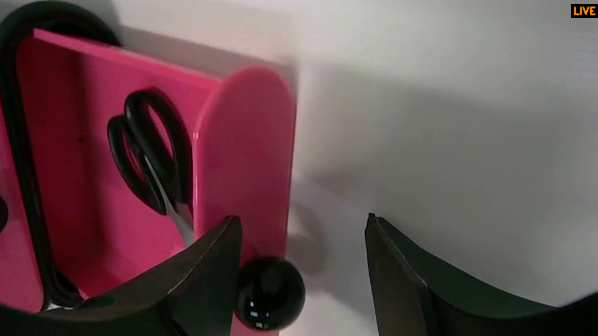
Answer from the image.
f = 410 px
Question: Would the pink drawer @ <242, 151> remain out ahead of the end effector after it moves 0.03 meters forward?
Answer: No.

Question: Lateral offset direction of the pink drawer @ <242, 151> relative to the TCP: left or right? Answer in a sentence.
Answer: To line up with the pink drawer @ <242, 151>, the gripper must shift left.

